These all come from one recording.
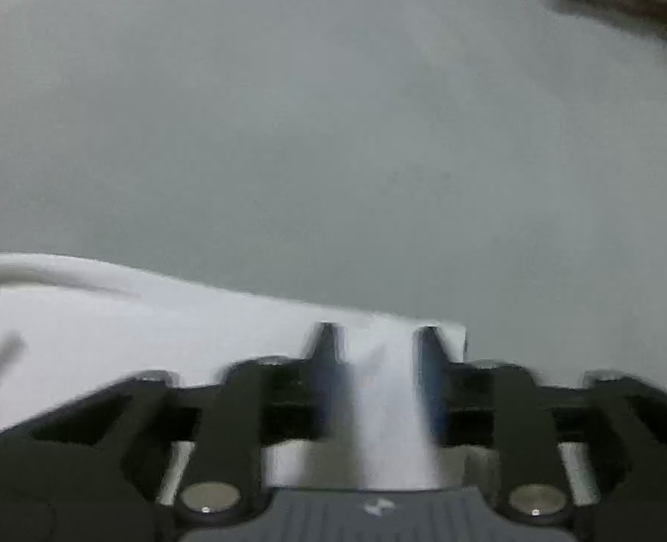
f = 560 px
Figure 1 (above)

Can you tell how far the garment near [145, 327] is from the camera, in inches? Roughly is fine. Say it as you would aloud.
six inches
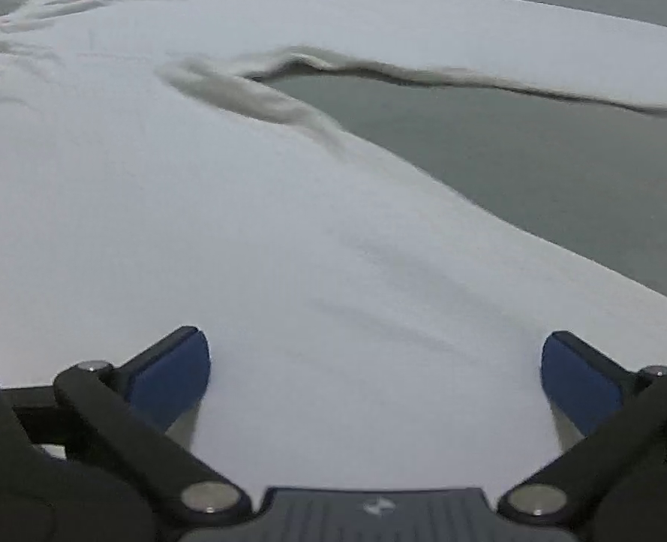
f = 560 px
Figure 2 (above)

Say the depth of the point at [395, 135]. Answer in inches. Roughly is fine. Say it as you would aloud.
nine inches
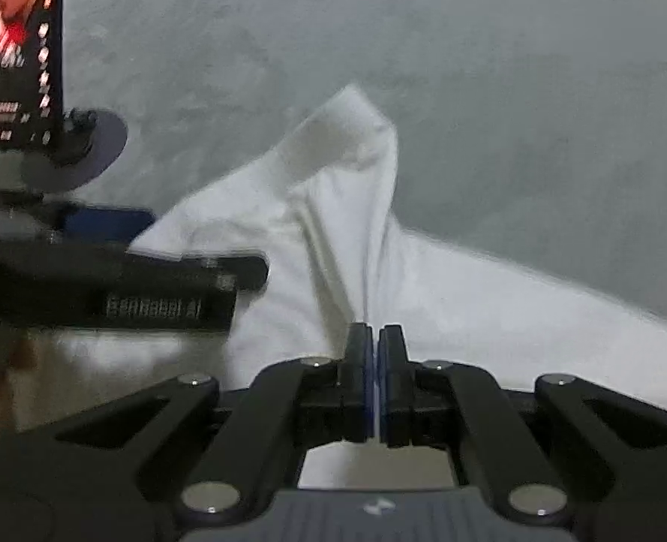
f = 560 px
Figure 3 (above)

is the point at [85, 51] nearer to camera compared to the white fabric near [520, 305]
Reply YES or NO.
NO
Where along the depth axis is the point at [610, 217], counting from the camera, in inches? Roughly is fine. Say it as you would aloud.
eleven inches
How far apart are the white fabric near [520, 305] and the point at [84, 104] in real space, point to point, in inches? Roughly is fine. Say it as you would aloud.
thirteen inches
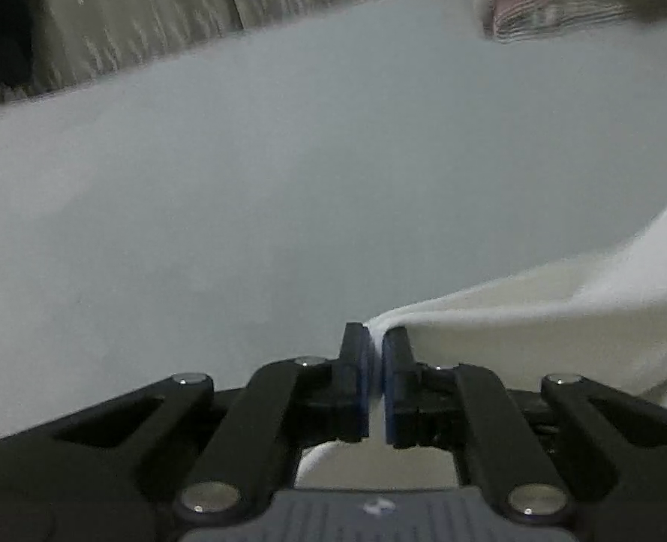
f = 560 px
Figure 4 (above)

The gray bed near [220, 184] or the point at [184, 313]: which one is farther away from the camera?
the gray bed near [220, 184]
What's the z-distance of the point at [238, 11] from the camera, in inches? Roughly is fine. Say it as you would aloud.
eighty-three inches
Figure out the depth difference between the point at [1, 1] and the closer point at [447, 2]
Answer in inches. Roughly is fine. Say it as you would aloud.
thirty-three inches
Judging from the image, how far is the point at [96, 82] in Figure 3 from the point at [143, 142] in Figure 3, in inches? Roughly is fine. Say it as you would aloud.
four inches
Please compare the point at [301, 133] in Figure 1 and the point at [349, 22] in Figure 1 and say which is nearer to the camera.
the point at [301, 133] in Figure 1
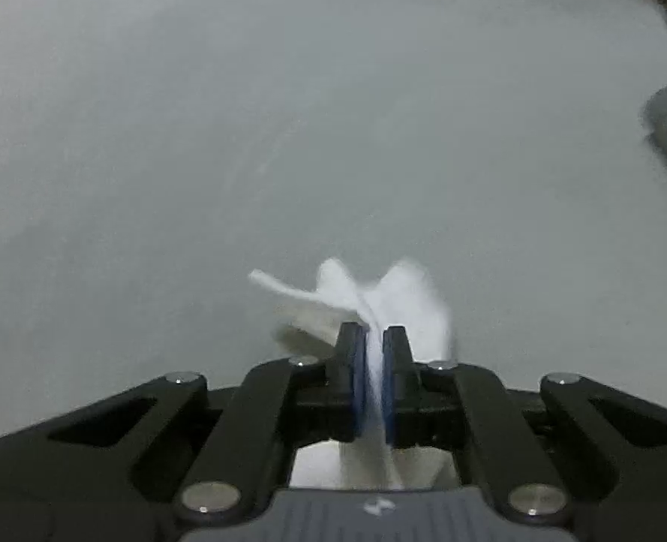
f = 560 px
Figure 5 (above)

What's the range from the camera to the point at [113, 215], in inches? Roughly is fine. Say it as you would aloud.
ten inches
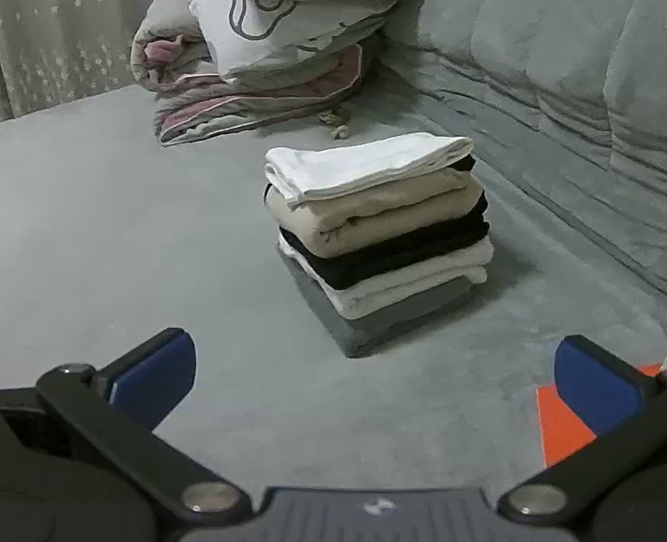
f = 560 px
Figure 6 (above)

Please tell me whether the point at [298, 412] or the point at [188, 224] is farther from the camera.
the point at [188, 224]
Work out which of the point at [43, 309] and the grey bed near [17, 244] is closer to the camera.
the point at [43, 309]
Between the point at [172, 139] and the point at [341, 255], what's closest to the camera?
the point at [341, 255]
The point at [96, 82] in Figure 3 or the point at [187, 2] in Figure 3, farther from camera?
the point at [187, 2] in Figure 3
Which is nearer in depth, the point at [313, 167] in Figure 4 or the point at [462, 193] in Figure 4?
the point at [462, 193] in Figure 4
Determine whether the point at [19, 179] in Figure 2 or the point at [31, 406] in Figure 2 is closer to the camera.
the point at [31, 406] in Figure 2
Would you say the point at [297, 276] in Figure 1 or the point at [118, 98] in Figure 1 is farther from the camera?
the point at [118, 98] in Figure 1
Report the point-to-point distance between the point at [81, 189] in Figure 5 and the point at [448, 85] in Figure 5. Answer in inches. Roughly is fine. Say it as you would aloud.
nine inches
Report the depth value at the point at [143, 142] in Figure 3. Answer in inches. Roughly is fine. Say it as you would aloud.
fourteen inches
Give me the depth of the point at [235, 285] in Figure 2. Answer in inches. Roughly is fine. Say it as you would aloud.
seven inches
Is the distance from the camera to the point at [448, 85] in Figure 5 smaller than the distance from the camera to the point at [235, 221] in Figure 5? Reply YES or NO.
NO
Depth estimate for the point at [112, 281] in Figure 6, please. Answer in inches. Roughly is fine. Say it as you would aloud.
twenty-seven inches
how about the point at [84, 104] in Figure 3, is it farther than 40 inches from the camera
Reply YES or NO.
NO
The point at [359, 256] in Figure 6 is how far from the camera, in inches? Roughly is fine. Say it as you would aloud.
twenty inches
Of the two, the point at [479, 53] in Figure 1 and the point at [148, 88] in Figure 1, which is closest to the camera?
the point at [148, 88] in Figure 1
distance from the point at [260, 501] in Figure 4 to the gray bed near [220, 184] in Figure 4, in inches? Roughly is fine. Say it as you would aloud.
twenty-one inches
